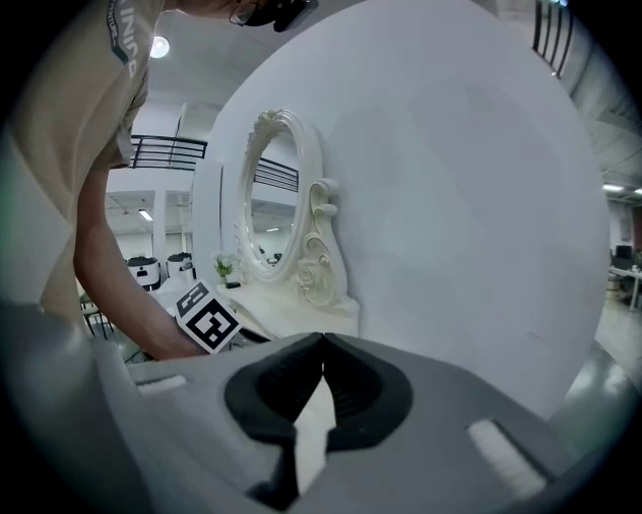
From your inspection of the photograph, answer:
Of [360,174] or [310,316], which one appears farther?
[310,316]

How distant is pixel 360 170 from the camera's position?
0.325 metres

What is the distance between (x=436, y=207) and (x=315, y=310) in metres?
0.363

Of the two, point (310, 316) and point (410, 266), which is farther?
point (310, 316)

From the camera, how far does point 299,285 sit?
44.2 cm

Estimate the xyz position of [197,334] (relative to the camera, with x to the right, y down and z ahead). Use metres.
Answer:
(-0.161, 0.101, 0.156)

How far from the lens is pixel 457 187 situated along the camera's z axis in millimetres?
198

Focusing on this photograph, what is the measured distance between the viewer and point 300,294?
442 mm

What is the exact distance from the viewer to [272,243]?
612 millimetres

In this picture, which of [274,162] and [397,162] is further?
[274,162]

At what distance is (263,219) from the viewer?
663 mm

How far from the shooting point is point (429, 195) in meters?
0.235

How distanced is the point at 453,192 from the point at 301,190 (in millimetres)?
343

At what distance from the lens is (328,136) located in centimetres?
37.3

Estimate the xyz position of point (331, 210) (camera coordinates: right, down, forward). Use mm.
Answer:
(25, -111, 359)

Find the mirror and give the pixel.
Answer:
(267,196)

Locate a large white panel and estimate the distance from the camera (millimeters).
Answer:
[455, 201], 205 millimeters

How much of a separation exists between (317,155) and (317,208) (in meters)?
0.162

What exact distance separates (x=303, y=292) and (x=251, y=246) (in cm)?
42.0
